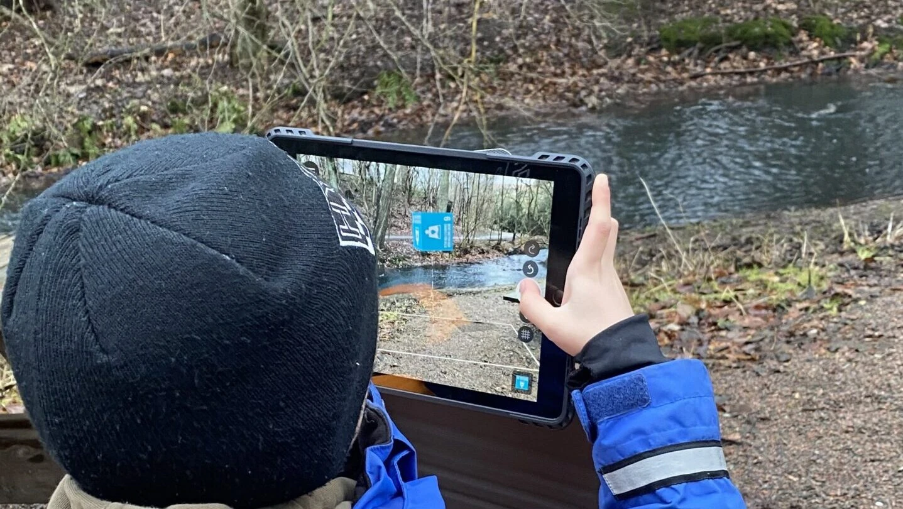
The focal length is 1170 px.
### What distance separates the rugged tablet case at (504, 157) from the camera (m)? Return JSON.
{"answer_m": 0.840}

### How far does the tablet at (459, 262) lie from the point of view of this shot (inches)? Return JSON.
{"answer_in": 35.6}

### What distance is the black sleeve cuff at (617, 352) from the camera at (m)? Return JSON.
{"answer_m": 0.768}

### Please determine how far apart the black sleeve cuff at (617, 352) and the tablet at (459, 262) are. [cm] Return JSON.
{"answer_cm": 18.1}

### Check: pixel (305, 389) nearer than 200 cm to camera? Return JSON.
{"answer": true}

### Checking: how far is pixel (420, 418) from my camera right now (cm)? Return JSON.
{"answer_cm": 97.3}

